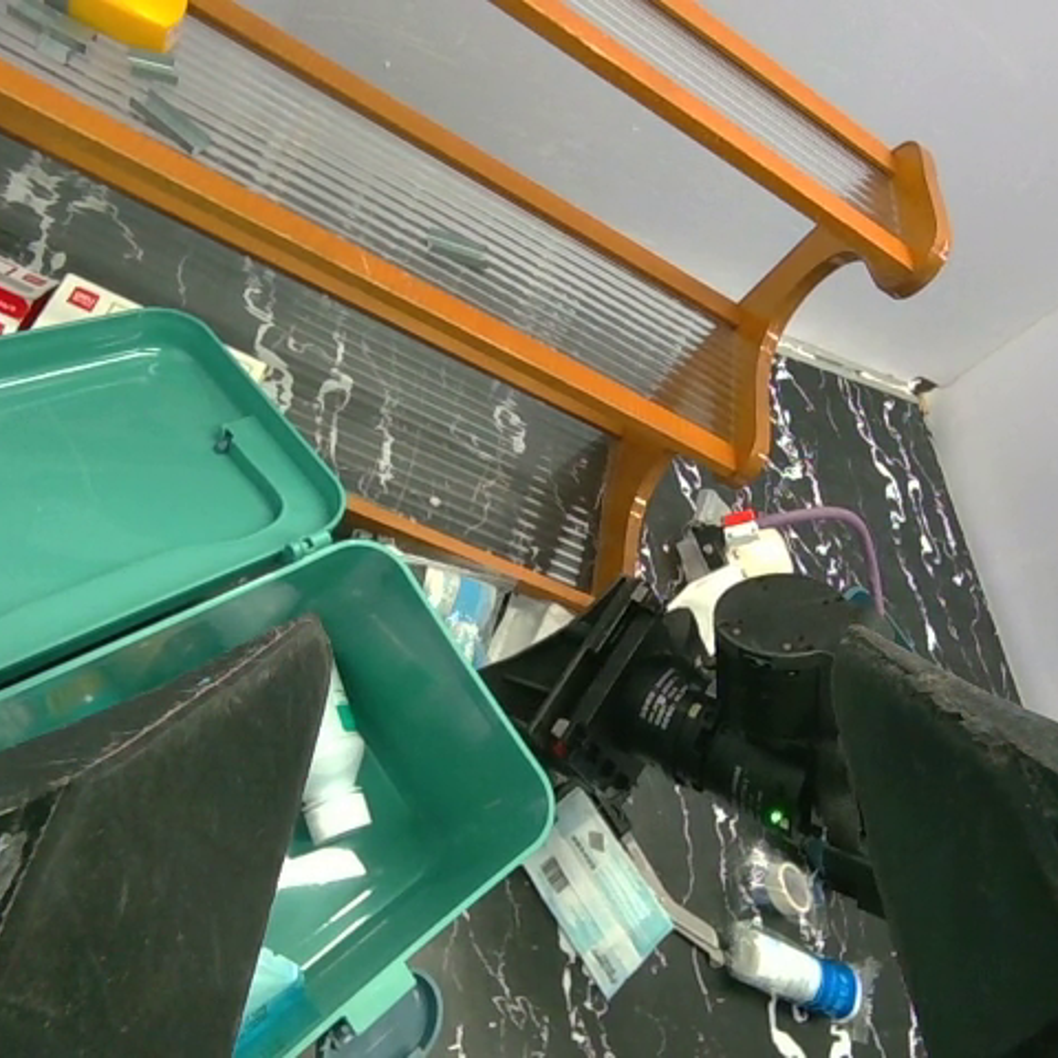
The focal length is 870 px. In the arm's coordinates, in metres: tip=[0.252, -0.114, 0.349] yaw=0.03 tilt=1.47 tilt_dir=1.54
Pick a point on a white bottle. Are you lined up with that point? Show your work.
White bottle: at (333, 805)
Spot straight below the gripper: (188, 915)
Error right in the picture ≈ 0.046 m
Error up in the picture ≈ 0.048 m
Picture right, in the arm's axes = (cos(yaw), sin(yaw)) = (cos(0.03), sin(0.03)) = (1.000, 0.030)
Picture up, in the arm's axes = (-sin(yaw), cos(yaw)) = (-0.030, 1.000)
Move = error right · picture right + error up · picture up = 0.046 · (1.000, 0.030) + 0.048 · (-0.030, 1.000) = (0.045, 0.049) m
Goal = tip + move = (0.252, -0.114) + (0.045, 0.049) = (0.297, -0.065) m
Length of the move = √(0.045² + 0.049²) = 0.067 m
Lined up (within 0.02 m)? 0.067 ≥ 0.02, so no
